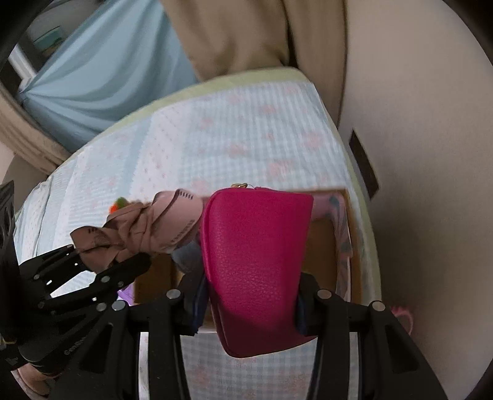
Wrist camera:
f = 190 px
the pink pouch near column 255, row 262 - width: 4.7 centimeters.
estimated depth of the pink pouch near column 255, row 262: 8.3 centimeters.
